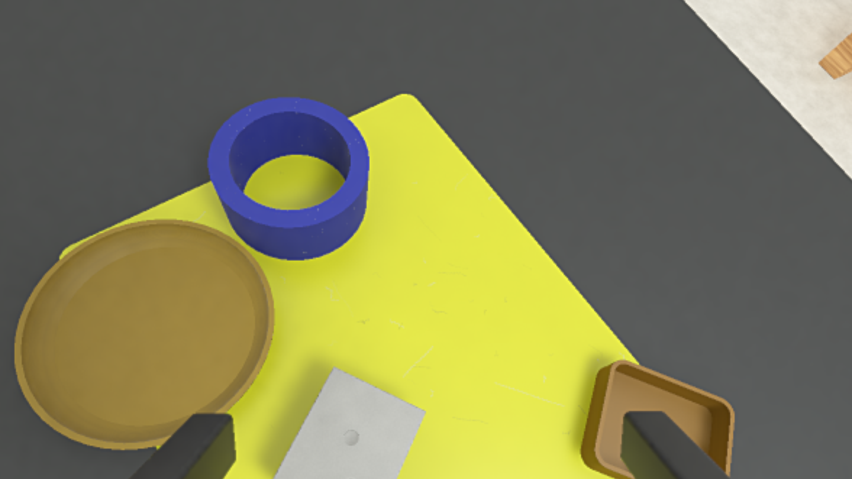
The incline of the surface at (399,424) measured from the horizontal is 0 degrees.
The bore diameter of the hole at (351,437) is 0.8 cm.
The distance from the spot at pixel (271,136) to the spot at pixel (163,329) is 14.8 cm.
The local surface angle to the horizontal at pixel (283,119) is 88 degrees.
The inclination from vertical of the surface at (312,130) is 0 degrees.
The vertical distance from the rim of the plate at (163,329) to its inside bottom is 1.3 cm.
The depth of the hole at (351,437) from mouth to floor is 0.3 cm.
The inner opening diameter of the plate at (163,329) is 13.5 cm.
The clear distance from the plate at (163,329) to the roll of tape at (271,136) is 0.7 cm.
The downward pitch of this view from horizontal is 62 degrees.
